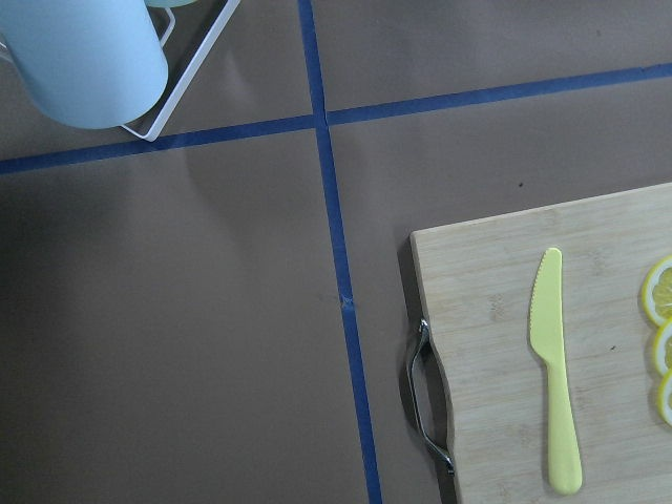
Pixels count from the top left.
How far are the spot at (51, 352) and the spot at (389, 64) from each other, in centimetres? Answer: The estimated distance from the spot at (389, 64) to the spot at (51, 352) is 32.0 cm.
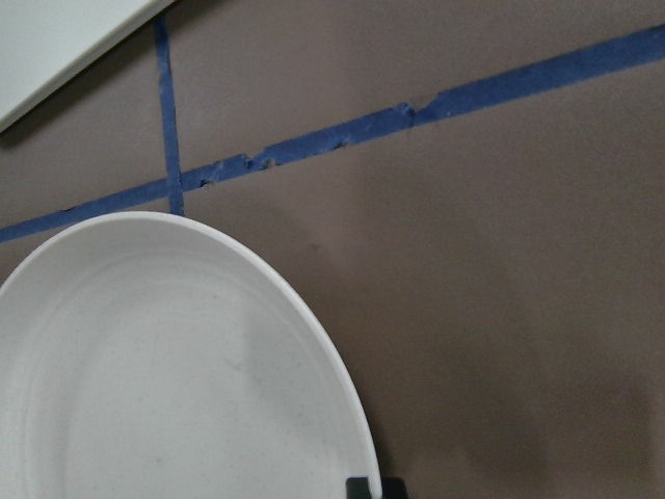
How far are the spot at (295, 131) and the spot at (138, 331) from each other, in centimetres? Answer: The estimated distance from the spot at (138, 331) to the spot at (295, 131) is 11.7 cm.
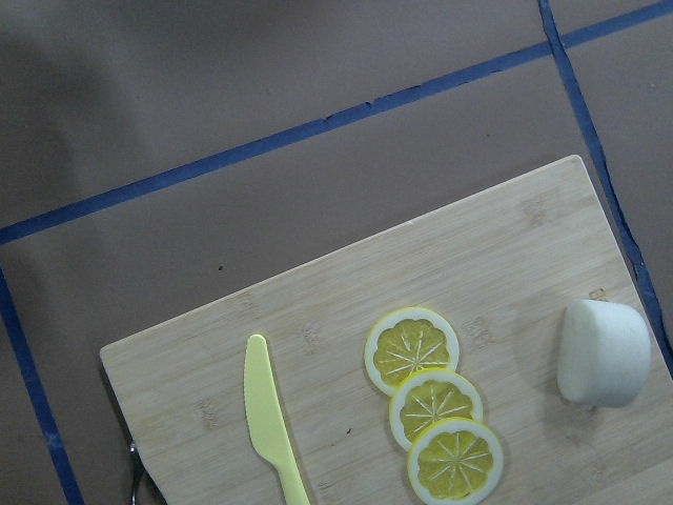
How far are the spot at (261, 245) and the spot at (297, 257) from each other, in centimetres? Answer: The estimated distance from the spot at (297, 257) to the spot at (261, 245) is 2.4 cm.
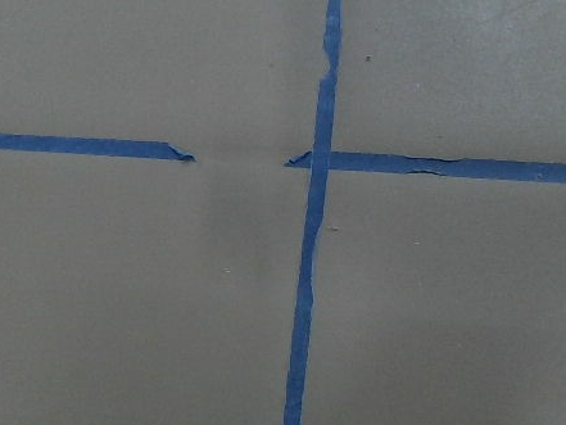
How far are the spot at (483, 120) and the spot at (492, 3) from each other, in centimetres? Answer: The estimated distance from the spot at (492, 3) to the spot at (483, 120) is 6.3 cm.
